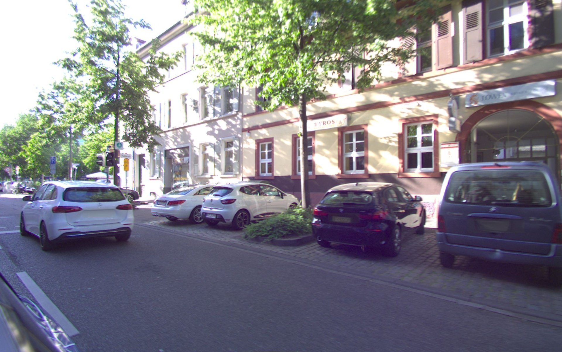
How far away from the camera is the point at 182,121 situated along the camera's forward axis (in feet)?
74.7

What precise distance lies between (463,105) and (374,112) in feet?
10.5

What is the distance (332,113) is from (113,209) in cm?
1019

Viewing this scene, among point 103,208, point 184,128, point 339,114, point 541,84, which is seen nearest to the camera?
point 103,208

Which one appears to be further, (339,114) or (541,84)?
(339,114)

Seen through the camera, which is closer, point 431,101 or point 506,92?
point 506,92

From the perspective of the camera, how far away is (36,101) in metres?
24.7

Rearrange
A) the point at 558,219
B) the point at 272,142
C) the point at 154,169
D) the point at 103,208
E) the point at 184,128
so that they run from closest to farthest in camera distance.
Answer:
the point at 558,219 → the point at 103,208 → the point at 272,142 → the point at 184,128 → the point at 154,169

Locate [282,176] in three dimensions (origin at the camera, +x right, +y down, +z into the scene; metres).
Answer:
(0.29, 0.06, 15.58)

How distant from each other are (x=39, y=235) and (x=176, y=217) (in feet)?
12.9

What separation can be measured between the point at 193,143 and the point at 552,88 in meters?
19.1

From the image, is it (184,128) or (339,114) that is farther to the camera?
(184,128)

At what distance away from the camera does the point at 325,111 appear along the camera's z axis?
13846mm

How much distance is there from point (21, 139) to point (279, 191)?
4773 cm

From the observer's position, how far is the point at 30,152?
1735 inches

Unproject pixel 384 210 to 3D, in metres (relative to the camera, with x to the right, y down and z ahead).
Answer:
(2.07, 0.66, 5.62)

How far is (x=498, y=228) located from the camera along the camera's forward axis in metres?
4.35

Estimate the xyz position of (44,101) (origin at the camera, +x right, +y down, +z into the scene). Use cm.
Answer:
(-1971, -601, 2478)

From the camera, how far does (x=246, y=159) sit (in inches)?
691

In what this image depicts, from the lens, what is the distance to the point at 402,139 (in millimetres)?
11554

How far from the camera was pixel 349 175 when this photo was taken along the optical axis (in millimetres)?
13018

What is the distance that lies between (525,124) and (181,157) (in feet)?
68.9

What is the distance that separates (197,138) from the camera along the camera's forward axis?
833 inches
